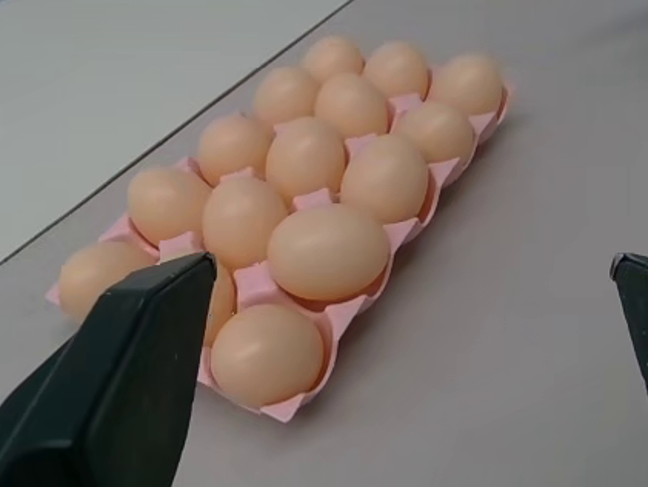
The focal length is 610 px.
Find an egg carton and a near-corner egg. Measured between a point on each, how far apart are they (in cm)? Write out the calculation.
Egg carton: pixel (256, 287), depth ≈ 23.9 cm
Near-corner egg: pixel (385, 179), depth ≈ 25.9 cm
Difference in the image plane ≈ 6.8 cm
Depth difference = 25.9 − 23.9 = 2.0 cm
Distance = √(difference in the image plane² + depth difference²) = √(6.8² + 2.0²) = 7.1 cm
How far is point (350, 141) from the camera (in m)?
0.296
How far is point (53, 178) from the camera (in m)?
0.375
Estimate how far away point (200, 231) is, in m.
0.265
